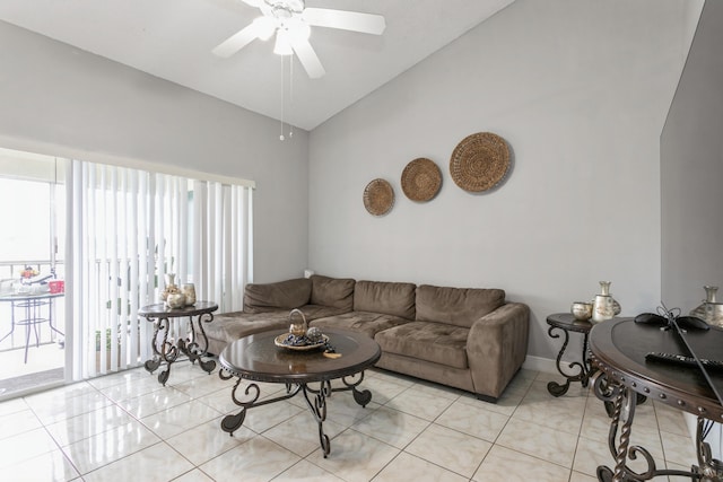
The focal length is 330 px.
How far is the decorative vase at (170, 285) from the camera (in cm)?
303.7
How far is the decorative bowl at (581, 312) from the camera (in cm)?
250.4
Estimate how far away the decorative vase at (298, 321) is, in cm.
218.6
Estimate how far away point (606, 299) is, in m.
2.381
